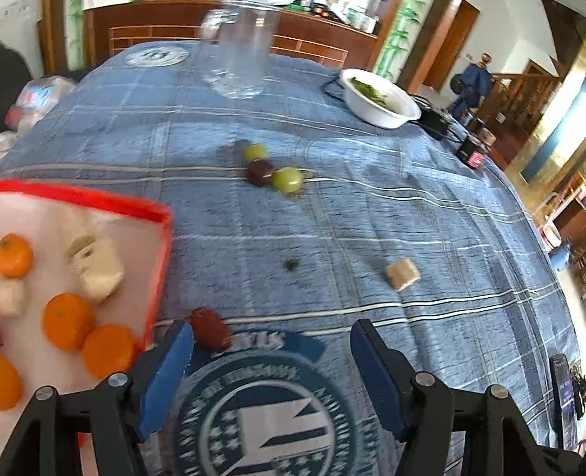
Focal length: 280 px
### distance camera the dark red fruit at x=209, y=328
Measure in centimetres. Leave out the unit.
15.5

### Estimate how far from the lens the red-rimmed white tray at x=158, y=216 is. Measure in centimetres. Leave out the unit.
18.6

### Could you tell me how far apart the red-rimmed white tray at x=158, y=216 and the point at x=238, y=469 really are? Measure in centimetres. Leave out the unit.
18.0

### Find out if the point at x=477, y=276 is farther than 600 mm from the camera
No.

